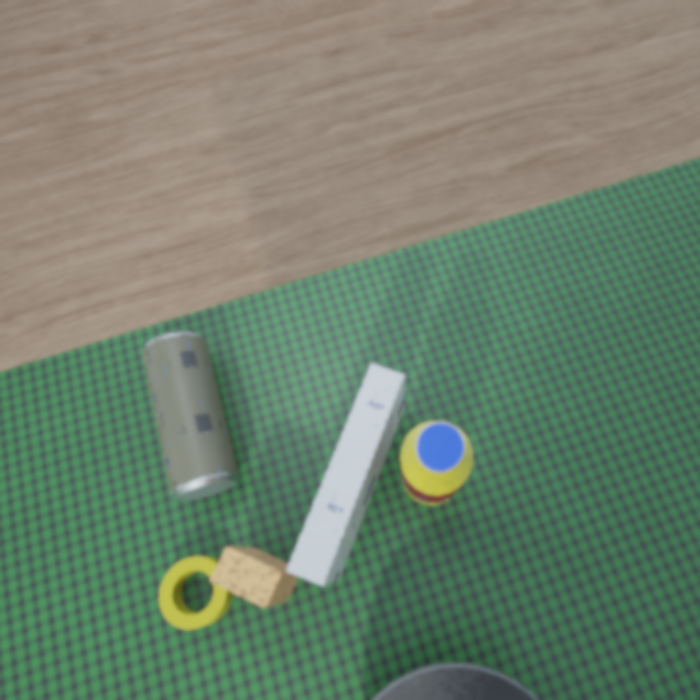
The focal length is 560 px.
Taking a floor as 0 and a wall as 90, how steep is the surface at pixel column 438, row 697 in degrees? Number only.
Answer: 42
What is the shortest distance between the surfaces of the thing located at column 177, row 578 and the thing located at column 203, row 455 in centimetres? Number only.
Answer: 4.5
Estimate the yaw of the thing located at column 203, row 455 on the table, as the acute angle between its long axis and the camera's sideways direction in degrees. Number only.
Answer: 73
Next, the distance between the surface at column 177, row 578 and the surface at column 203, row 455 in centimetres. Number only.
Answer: 9.8
